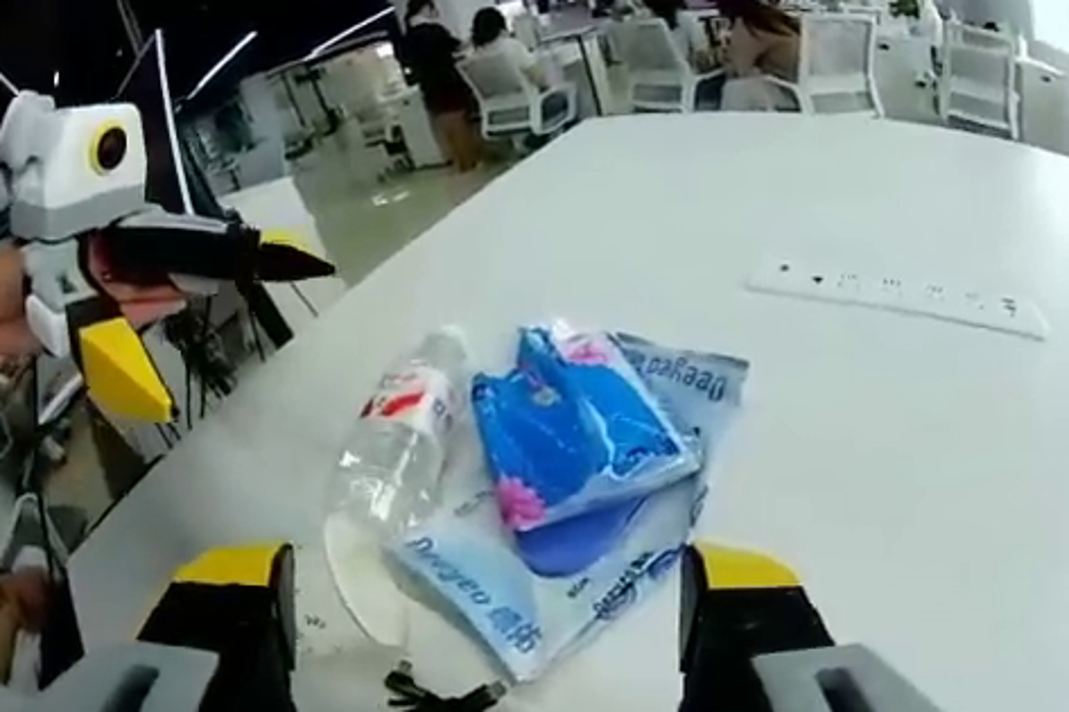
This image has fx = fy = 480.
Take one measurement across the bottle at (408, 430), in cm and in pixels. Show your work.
Actual size ≈ 5.5 cm
Opposite edges: (361, 415), (447, 444)
Size in pixels = √((447 − 361)² + (444 − 415)²) = 91 px
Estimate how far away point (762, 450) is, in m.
0.229
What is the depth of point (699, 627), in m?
0.073
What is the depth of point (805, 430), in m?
0.226
